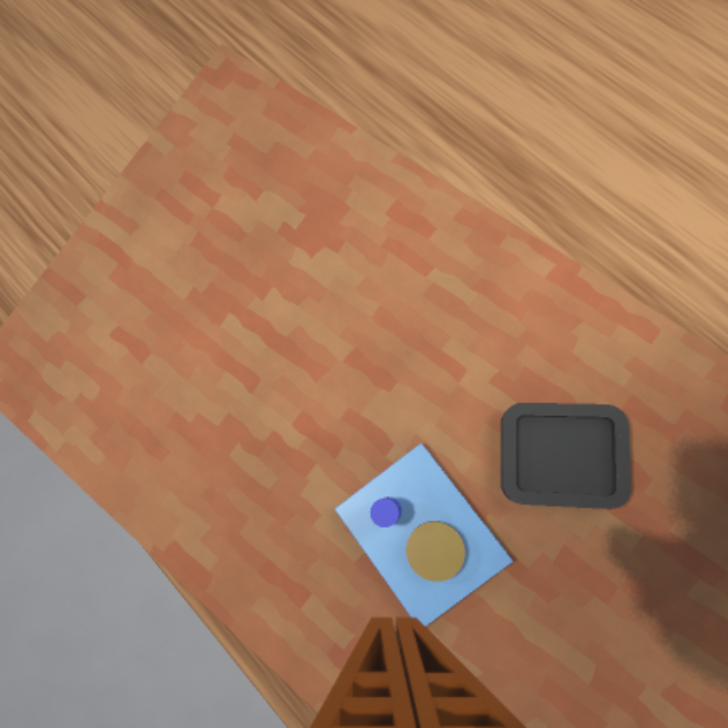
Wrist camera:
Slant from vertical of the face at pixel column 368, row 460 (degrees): 90
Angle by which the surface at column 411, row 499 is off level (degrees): 0
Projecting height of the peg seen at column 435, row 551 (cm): 0.9
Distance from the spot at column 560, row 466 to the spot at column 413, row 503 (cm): 10.3
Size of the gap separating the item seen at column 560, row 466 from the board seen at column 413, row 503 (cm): 2.4
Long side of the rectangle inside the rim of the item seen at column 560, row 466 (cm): 6.3
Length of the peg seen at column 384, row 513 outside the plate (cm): 3.0
